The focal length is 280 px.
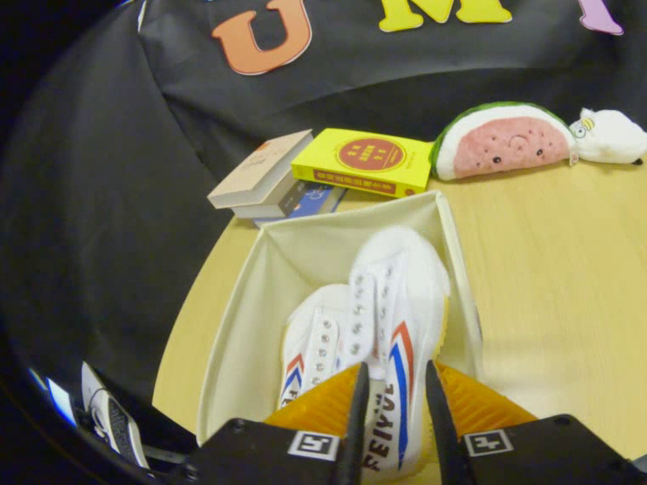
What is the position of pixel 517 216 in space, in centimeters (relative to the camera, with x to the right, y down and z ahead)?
(30.6, -5.1, 35.9)

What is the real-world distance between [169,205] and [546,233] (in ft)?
3.445

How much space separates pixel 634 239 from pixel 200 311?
0.800m

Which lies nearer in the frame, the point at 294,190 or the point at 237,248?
the point at 294,190

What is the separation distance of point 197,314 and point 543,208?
2.284ft

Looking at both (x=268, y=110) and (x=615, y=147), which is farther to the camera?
(x=268, y=110)

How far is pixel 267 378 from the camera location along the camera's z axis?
0.776 ft

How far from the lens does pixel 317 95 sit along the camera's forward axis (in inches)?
27.37

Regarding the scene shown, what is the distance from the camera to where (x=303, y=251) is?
0.308 m

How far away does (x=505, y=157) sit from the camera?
0.394m

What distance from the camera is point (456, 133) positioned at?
0.419 meters

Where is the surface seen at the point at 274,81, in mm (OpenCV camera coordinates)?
(-189, -543, 686)

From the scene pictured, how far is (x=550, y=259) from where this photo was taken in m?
0.275

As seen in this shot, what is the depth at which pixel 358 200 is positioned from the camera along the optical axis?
0.545 m

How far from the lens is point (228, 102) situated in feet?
2.476

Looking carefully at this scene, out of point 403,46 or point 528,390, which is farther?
point 403,46

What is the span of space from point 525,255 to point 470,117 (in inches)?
12.03

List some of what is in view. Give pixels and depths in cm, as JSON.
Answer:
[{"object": "pale wooden bench", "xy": [599, 290], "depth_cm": 20.1}, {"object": "beige book", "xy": [258, 170], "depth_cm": 55.1}, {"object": "yellow book", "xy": [365, 160], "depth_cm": 50.0}, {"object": "small white plush", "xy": [610, 136], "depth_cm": 26.5}, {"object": "watermelon plush", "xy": [504, 141], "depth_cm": 37.8}, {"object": "storage box", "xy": [250, 273], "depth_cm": 25.8}]
